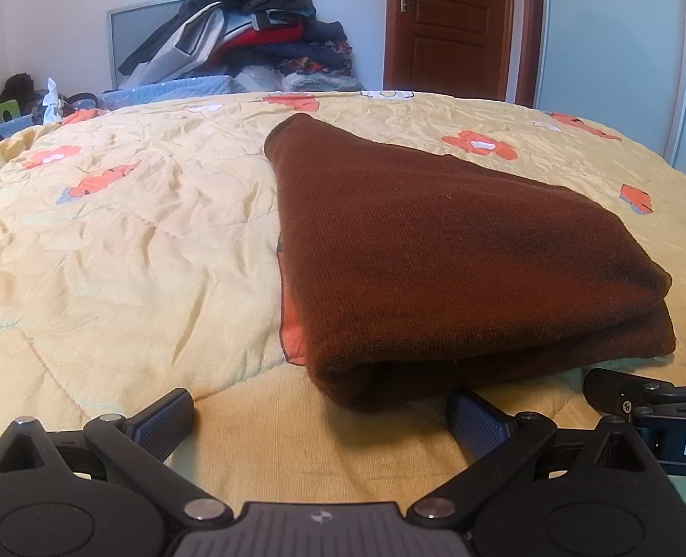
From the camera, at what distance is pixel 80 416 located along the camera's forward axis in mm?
126

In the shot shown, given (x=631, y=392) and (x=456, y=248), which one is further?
(x=456, y=248)

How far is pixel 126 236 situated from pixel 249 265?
0.325 ft

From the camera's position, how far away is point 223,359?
160 mm

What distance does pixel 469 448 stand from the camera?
4.50 inches

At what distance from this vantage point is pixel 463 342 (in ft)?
0.425

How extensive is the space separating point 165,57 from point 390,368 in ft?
6.178

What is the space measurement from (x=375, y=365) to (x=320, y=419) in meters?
0.031

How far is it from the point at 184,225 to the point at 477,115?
0.530 metres

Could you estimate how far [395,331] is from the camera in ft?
0.418

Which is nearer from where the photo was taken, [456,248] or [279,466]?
[279,466]

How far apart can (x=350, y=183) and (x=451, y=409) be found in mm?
136

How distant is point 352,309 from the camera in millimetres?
135

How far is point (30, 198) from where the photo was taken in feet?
0.987

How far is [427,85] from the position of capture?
2.327 metres

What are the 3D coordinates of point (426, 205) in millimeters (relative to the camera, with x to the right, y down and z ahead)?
(40, -35, 185)

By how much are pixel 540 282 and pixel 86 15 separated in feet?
9.446

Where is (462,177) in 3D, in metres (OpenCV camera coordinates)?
(0.076, -0.065, 0.236)

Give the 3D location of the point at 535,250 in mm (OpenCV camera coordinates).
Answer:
(90, -14, 167)

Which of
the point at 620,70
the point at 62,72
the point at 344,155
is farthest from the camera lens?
the point at 62,72

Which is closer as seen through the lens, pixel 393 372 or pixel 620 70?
pixel 393 372

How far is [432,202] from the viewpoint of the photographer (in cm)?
18.7

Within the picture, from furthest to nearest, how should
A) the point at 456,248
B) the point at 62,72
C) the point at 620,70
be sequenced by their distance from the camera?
the point at 62,72
the point at 620,70
the point at 456,248
